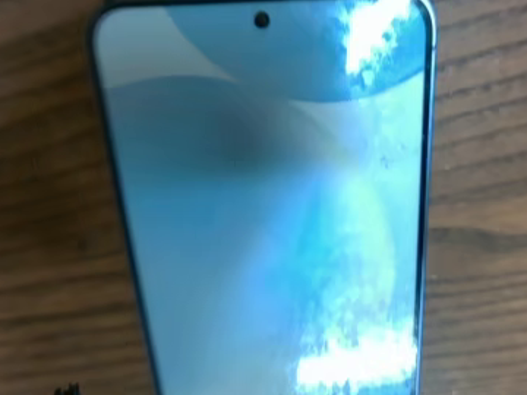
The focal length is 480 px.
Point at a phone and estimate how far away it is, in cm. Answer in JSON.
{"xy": [264, 91], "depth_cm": 10.4}
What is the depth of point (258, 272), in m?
0.120
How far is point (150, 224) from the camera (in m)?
0.114
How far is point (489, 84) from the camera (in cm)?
11.8
